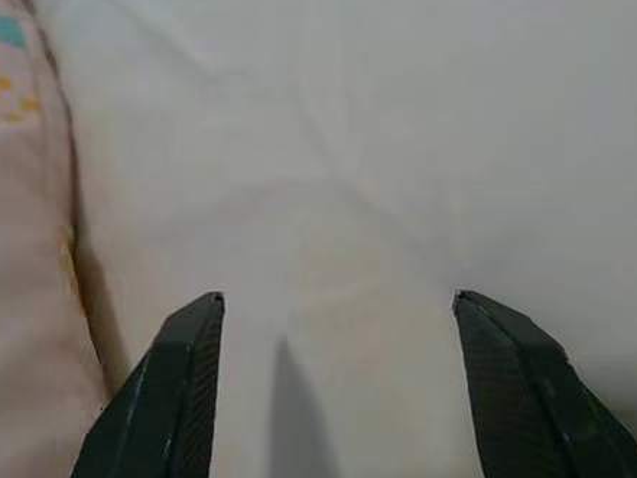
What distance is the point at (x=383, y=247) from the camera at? about 5.4 inches
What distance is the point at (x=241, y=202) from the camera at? about 6.8 inches
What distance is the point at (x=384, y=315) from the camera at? about 5.2 inches
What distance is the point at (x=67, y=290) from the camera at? about 8.1 inches
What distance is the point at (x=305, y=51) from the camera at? about 6.8 inches
